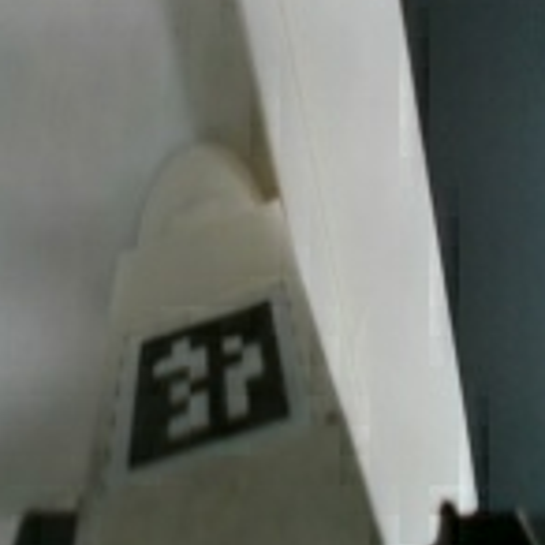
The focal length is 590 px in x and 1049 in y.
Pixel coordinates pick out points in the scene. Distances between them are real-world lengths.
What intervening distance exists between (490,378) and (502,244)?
22 mm

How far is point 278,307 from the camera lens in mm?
90

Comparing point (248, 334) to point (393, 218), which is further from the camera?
point (393, 218)

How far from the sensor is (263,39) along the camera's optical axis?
10.7 centimetres

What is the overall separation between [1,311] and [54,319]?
1.2cm

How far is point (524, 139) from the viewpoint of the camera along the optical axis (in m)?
0.152

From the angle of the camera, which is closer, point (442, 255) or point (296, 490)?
point (296, 490)

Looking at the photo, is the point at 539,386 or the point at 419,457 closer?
the point at 419,457

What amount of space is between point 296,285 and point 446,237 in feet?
0.243

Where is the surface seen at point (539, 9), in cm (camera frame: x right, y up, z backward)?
(6.3, 3.5, -14.6)

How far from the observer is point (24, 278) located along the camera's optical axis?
0.448 ft

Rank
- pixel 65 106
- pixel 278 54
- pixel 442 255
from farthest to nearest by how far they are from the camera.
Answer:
pixel 442 255, pixel 65 106, pixel 278 54

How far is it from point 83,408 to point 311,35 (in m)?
0.079

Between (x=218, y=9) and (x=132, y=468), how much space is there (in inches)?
2.96

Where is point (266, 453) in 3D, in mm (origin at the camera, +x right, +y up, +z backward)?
(-1, -12, -71)

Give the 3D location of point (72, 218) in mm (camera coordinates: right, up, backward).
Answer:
(-47, 7, -135)

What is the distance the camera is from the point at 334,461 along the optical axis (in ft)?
0.224

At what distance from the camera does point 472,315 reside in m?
0.160

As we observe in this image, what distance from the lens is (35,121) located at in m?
0.130

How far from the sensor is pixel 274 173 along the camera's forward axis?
114 mm

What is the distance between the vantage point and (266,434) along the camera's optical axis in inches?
2.86

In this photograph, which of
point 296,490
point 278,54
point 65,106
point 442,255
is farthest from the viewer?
point 442,255
